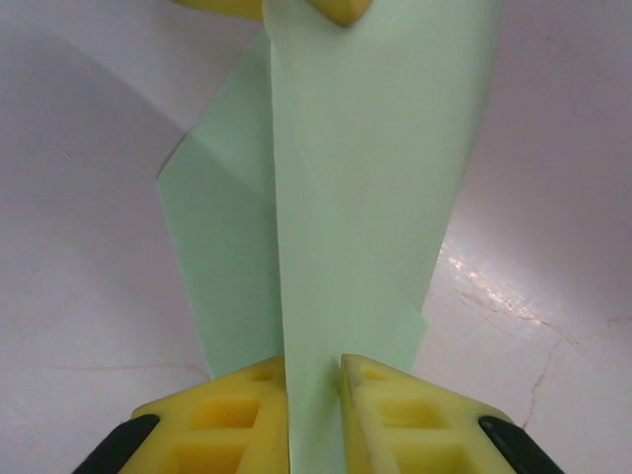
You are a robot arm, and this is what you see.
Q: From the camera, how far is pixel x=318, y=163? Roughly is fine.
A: 14 cm from the camera.
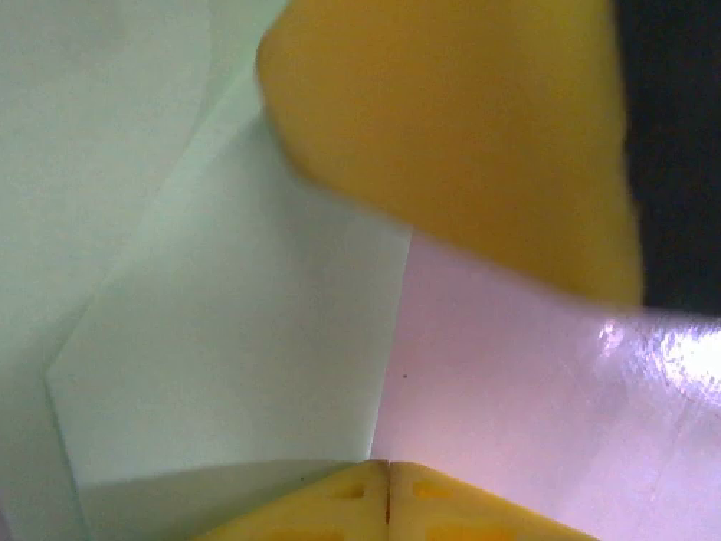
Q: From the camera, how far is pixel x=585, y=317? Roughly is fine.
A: 13 cm from the camera.
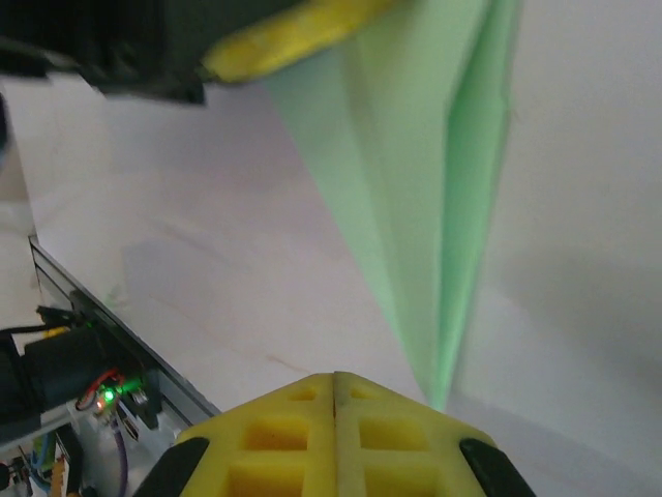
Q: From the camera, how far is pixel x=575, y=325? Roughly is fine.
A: 10 cm from the camera.
